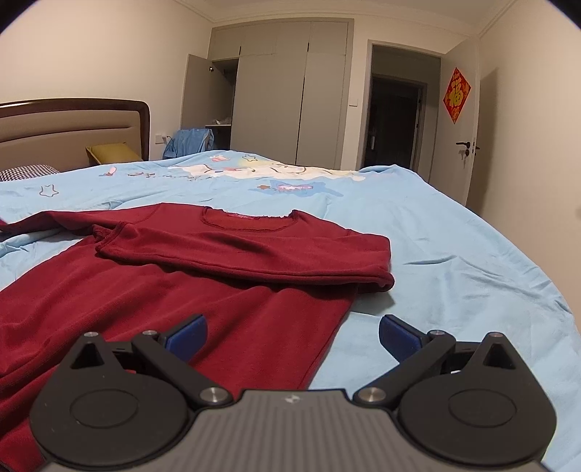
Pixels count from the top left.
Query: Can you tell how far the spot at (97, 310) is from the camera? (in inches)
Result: The spot at (97, 310) sits about 6.6 inches away.
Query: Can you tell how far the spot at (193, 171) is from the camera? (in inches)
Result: The spot at (193, 171) sits about 47.0 inches away.
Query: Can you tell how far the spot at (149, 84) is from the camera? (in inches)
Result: The spot at (149, 84) sits about 79.7 inches away.
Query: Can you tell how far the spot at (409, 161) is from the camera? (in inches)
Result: The spot at (409, 161) sits about 153.2 inches away.
